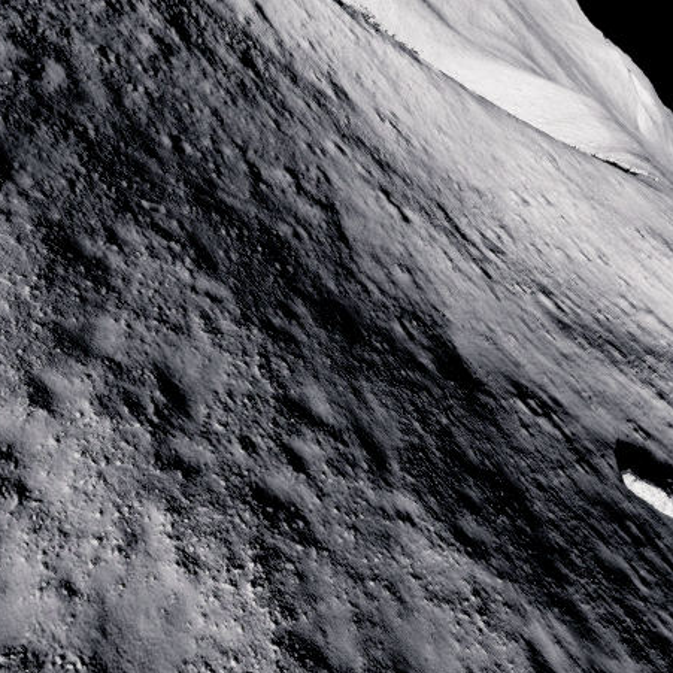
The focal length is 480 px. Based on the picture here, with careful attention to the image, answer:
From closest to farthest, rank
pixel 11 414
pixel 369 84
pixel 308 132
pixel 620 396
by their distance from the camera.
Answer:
1. pixel 11 414
2. pixel 620 396
3. pixel 308 132
4. pixel 369 84

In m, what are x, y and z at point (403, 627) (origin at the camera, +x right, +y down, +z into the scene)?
(1.02, 4.44, 7.23)

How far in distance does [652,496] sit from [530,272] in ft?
47.1

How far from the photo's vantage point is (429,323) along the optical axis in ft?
51.3

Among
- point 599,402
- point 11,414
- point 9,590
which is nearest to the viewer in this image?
point 9,590

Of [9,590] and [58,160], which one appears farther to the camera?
[58,160]

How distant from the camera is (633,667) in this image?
8.91 meters

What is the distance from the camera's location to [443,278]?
19360 millimetres

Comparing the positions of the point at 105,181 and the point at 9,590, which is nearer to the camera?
the point at 9,590

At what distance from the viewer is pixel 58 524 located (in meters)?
5.79

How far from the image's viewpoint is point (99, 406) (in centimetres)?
713

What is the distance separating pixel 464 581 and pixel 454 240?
691 inches

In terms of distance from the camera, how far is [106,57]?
1434cm

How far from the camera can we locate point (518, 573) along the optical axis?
926 cm

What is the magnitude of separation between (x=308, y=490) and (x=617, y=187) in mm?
46254

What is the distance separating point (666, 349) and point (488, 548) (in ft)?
73.4

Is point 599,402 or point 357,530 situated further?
point 599,402

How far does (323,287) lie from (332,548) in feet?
24.7

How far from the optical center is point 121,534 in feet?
19.9

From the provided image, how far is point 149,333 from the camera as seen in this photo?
8607 millimetres

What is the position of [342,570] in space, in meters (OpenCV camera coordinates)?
(0.09, 3.64, 7.36)

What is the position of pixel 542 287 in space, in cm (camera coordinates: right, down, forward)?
(1062, -253, 2493)

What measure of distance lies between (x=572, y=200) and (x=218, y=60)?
2828 centimetres
